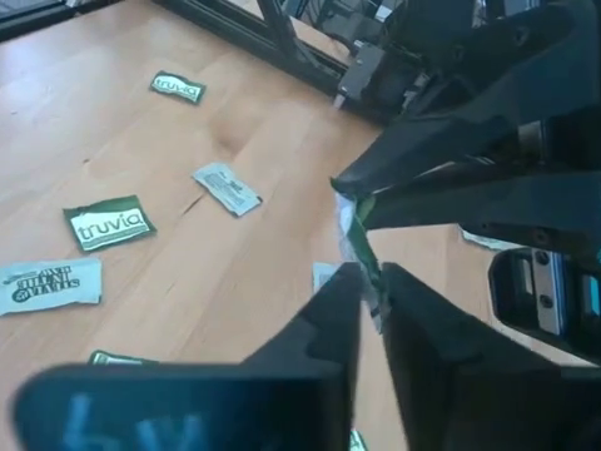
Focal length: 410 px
the spot at (195, 154) camera depth:
381 millimetres.
more distant of the spot at (214, 79) / the spot at (15, 174):
The spot at (214, 79).
lens-to-spot at (306, 288) distance:
324 millimetres.
Euclidean distance the spot at (433, 182) to the spot at (195, 154):
293 millimetres.
